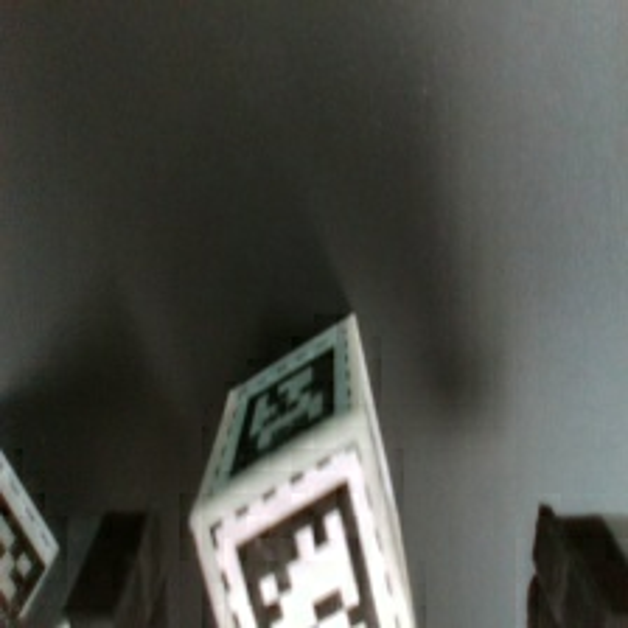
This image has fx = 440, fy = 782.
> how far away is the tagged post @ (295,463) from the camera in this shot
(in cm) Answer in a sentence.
The estimated depth of the tagged post @ (295,463) from the camera is 7.0 cm.
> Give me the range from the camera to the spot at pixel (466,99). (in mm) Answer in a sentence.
Measured from the camera, the spot at pixel (466,99) is 90 mm away.
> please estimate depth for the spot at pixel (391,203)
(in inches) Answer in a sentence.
The distance from the camera to the spot at pixel (391,203) is 3.7 in.
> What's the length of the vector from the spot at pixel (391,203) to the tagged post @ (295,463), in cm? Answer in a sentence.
The spot at pixel (391,203) and the tagged post @ (295,463) are 4.0 cm apart.
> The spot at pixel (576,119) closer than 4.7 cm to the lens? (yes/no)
No.
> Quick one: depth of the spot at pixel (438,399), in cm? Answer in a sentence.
From where the picture was taken, the spot at pixel (438,399) is about 10.0 cm away.
